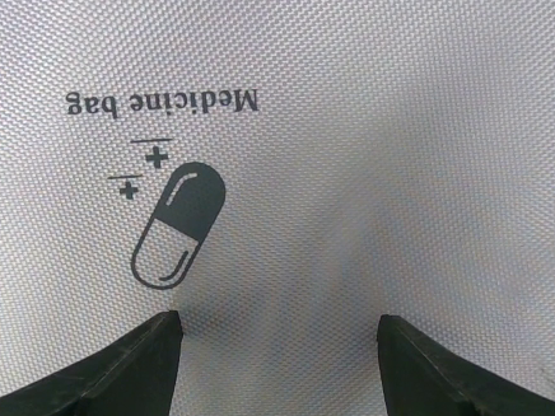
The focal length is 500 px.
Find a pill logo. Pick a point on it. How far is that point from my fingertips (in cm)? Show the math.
Where the fingertips would meet: pixel (277, 325), depth ≈ 14.9 cm
Pill logo: pixel (191, 201), depth ≈ 14.4 cm
Ahead = object depth − fingertip depth = 14.4 − 14.9 = -0.5 cm
Right of the fingertips ≈ -2.5 cm
Down from the fingertips ≈ -3.6 cm
Distance = √(ahead² + right² + down²) = √((-0.5)² + (-2.5)² + (-3.6)²) = 4.4 cm
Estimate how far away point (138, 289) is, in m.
0.15
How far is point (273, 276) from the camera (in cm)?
15.0
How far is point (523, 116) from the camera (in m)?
0.15
